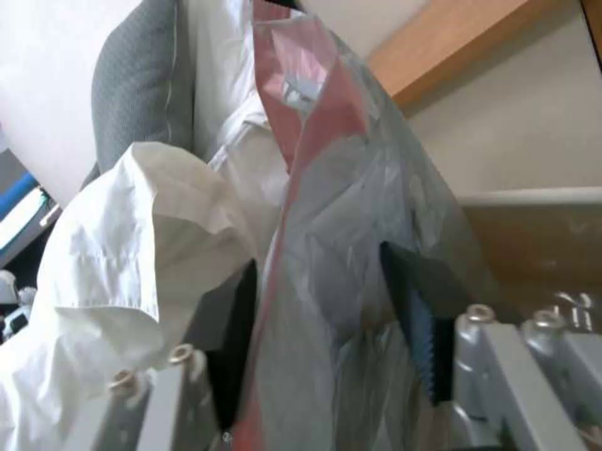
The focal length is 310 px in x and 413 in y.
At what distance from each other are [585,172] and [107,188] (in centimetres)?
48.4

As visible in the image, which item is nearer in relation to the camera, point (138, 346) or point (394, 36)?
point (138, 346)

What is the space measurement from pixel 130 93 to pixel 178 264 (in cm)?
32.4

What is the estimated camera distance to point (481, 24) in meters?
0.277

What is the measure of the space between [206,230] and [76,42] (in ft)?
4.065

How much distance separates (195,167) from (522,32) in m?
0.368

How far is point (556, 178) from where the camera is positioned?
308 mm

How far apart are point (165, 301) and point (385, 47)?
20.60 inches

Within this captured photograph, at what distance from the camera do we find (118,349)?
361 millimetres

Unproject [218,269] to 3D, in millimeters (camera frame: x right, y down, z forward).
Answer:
(-119, 44, 434)

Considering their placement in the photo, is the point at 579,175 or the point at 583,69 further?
the point at 579,175

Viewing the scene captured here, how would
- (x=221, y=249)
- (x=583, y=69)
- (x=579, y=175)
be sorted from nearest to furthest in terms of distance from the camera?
(x=583, y=69) < (x=579, y=175) < (x=221, y=249)

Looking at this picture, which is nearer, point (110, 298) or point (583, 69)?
point (583, 69)

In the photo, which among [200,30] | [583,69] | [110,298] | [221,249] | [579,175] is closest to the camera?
[583,69]

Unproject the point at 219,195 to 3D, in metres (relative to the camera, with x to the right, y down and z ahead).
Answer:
(-0.115, -0.034, 0.425)

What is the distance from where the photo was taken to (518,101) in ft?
0.942

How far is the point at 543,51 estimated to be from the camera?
0.257 meters

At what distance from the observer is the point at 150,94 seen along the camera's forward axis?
562mm

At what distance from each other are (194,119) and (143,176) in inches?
15.30

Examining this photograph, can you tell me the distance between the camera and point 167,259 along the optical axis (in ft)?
1.266

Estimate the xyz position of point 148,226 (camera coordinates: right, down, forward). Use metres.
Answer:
(-0.155, -0.001, 0.306)

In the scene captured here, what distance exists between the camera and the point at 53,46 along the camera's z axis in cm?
118.6

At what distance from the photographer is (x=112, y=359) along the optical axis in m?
0.355
